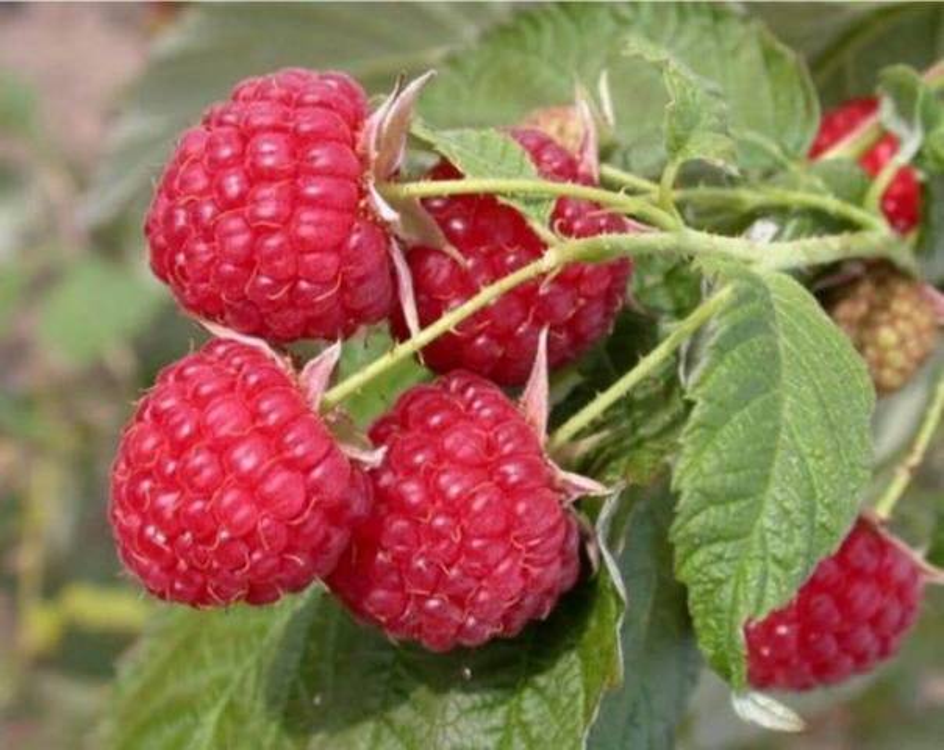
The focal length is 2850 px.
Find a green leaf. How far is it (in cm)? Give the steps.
Location: (766, 458)
Opposite edges: (725, 674), (797, 283)
Size in the image = sqrt((797 - 725)^2 + (674 - 283)^2) = 398 px
Physical size: about 2.8 cm
Depth = focal length * physical size / size in the image = 2850 * 2.8 / 398 = 20.1 cm
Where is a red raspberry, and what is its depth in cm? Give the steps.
Location: (460, 522)
Opposite edges: (444, 650), (472, 375)
Size in the image = sqrt((472 - 444)^2 + (650 - 375)^2) = 276 px
Physical size: about 2.0 cm
Depth = focal length * physical size / size in the image = 2850 * 2.0 / 276 = 20.7 cm
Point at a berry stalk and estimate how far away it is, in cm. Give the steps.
Location: (636, 249)
Opposite edges: (327, 394), (890, 235)
Size in the image = sqrt((890 - 327)^2 + (394 - 235)^2) = 585 px
Physical size: about 4.3 cm
Depth = focal length * physical size / size in the image = 2850 * 4.3 / 585 = 20.9 cm
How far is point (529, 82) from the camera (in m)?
0.262
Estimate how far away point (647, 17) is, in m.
0.258
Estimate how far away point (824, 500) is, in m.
0.202
